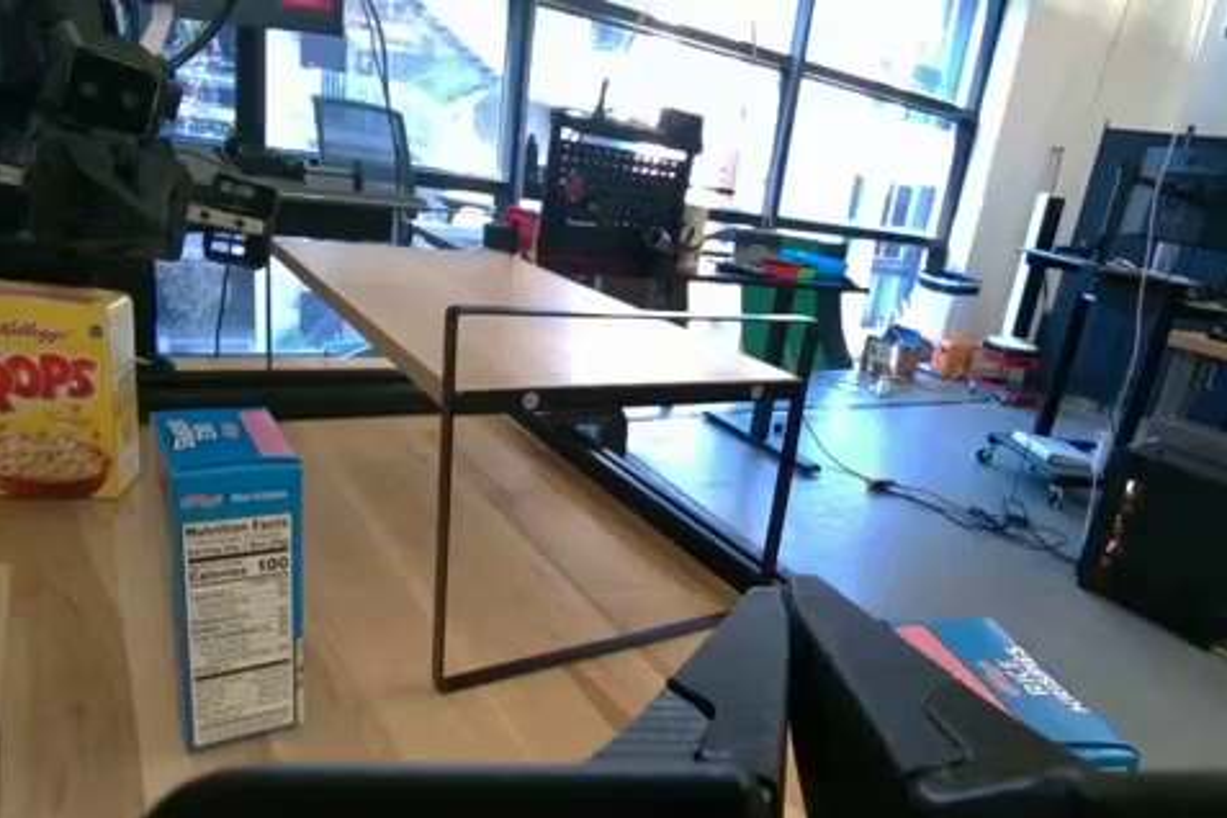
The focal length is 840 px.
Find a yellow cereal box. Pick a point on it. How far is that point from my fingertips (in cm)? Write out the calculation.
Where the fingertips would meet: pixel (791, 602), depth ~ 10.9 cm
Yellow cereal box: pixel (45, 335), depth ~ 46.6 cm
Forward = object depth - fingertip depth = 46.6 - 10.9 = 35.7 cm
Right of the fingertips ~ -38.7 cm
Down from the fingertips ~ -8.9 cm
Total distance = sqrt(forward**2 + right**2 + down**2) = sqrt(35.7**2 + (-38.7)**2 + (-8.9)**2) = 53.4 cm
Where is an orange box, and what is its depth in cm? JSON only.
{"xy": [947, 363], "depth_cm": 515.2}
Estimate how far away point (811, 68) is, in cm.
426.8
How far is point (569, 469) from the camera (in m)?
0.691
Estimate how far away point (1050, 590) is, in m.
2.766
